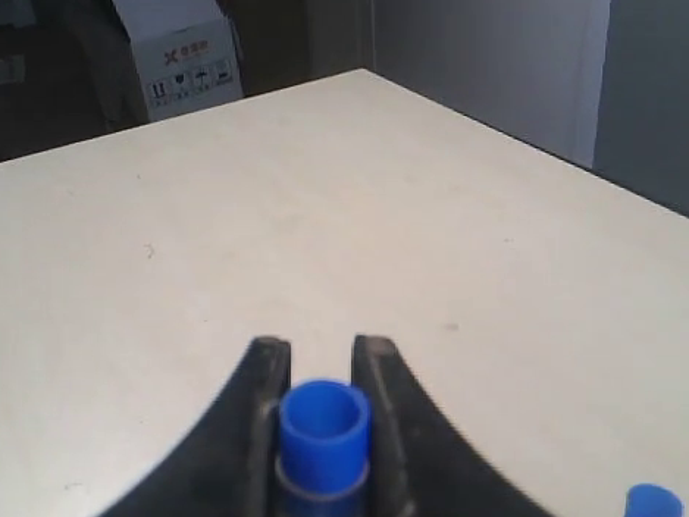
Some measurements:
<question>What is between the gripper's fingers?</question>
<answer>A blue object with a rounded top is between the gripper's fingers.</answer>
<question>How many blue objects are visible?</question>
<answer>Two blue objects.</answer>
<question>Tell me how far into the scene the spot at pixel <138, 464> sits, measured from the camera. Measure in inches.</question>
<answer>13.2 in</answer>
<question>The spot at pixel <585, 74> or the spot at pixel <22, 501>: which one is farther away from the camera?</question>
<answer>The spot at pixel <585, 74></answer>
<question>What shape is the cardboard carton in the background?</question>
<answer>It is box-shaped, with flat rectangular sides.</answer>
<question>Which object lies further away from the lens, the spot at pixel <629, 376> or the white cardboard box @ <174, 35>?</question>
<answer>The white cardboard box @ <174, 35></answer>
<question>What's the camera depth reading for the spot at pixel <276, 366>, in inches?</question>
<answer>4.1 in</answer>
